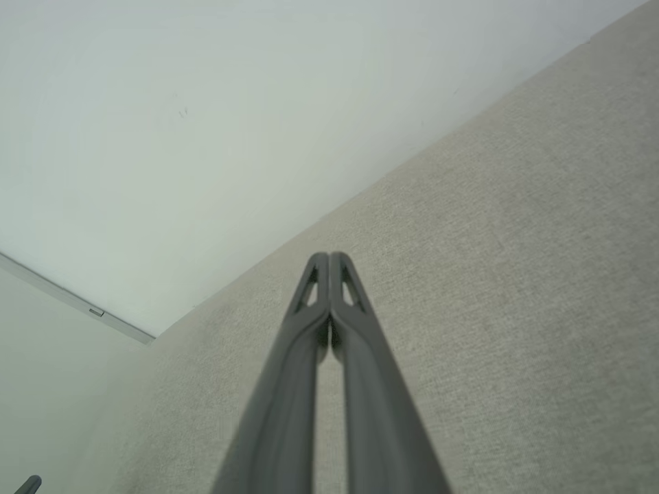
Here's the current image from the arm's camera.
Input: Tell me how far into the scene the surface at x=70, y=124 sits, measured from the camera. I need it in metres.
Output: 0.629 metres.
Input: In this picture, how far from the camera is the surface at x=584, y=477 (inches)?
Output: I'd say 5.7 inches.
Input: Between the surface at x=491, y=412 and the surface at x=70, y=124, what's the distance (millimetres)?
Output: roughly 806 millimetres
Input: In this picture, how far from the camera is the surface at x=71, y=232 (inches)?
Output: It's 31.2 inches away.
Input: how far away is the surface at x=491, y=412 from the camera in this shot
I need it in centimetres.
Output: Roughly 18.5 centimetres from the viewpoint.
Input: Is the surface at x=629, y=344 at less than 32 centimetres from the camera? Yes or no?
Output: Yes.
